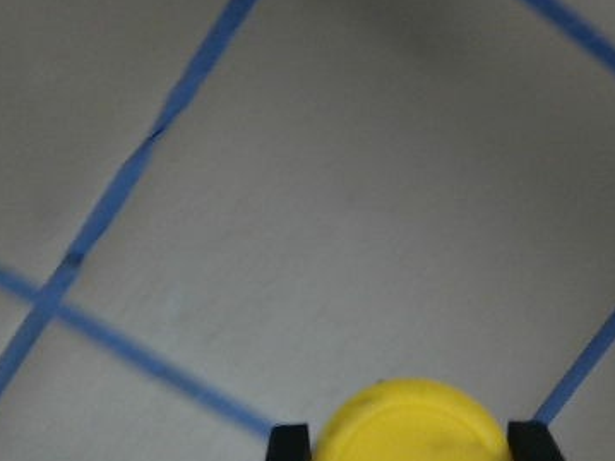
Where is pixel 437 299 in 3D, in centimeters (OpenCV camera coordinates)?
(6.3, 3.3, 38.5)

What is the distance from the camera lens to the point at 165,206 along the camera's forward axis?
36.6 cm

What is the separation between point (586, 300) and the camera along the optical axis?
0.389 metres

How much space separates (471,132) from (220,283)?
0.137 meters

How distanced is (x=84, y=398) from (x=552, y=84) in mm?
266

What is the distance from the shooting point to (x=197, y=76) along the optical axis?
13.75 inches

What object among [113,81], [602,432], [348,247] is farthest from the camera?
[602,432]

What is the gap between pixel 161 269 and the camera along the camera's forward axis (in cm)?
37.5

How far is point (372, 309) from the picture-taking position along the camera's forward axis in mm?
385

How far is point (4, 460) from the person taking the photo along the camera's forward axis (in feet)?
1.311

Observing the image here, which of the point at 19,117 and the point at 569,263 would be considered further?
the point at 569,263

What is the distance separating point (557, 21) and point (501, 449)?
25.3 cm

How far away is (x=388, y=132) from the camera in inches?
14.18

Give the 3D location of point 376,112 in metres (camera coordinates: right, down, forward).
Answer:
(0.031, -0.054, 0.357)

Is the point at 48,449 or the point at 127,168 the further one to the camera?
the point at 48,449

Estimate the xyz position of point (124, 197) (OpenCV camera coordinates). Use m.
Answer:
(-0.083, -0.015, 0.364)

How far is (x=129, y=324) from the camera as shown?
382 millimetres

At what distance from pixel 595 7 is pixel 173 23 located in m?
0.189

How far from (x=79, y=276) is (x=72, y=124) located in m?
0.071

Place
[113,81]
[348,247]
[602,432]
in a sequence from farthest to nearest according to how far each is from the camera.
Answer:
[602,432] → [348,247] → [113,81]

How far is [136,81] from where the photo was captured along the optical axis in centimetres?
34.9

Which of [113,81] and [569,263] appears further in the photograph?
[569,263]

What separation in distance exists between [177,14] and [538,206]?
0.189 meters
